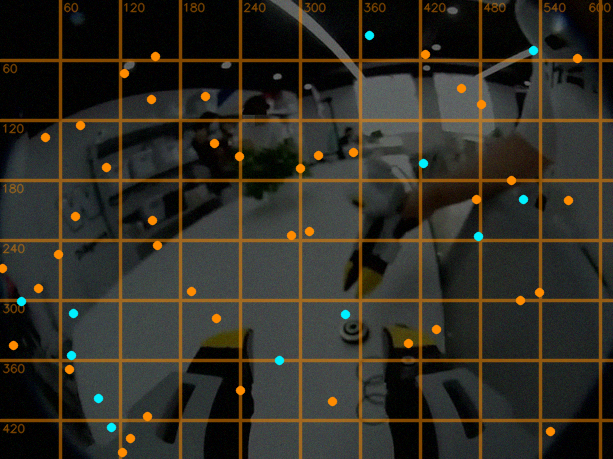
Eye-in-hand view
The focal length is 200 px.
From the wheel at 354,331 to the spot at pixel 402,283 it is 14.4 centimeters.
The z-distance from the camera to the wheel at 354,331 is 25.9 centimeters.
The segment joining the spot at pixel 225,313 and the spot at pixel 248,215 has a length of 62.5 centimeters.
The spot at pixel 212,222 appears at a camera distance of 100.0 centimeters.
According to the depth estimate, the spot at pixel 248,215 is 92.9 centimeters from the camera.
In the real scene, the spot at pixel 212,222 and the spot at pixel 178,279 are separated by 52.9 centimeters, point to point.
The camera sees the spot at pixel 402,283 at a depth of 34.4 centimeters.
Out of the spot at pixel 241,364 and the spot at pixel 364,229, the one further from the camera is the spot at pixel 364,229.
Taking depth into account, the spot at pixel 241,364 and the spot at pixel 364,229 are 28.7 centimeters apart.
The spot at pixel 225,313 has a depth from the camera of 37.2 centimeters.
